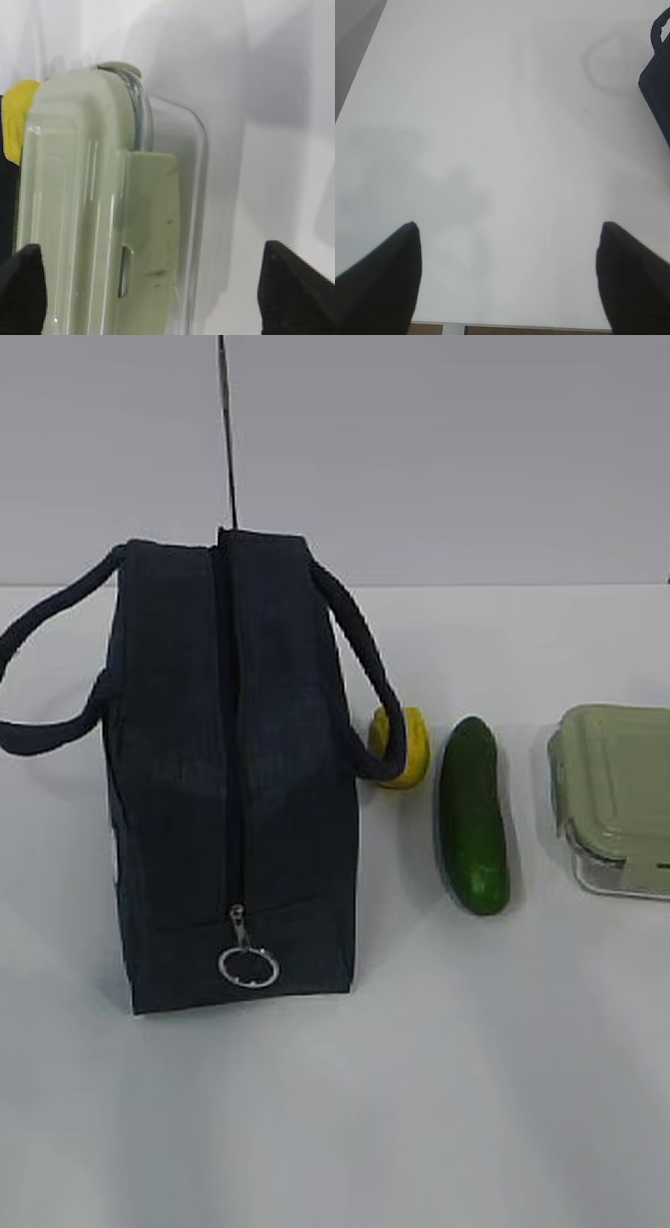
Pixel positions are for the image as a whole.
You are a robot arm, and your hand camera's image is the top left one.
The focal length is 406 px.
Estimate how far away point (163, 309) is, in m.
0.154
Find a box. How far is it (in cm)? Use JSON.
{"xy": [101, 240], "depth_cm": 14.5}
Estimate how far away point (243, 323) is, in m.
0.168
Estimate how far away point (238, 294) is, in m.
0.170
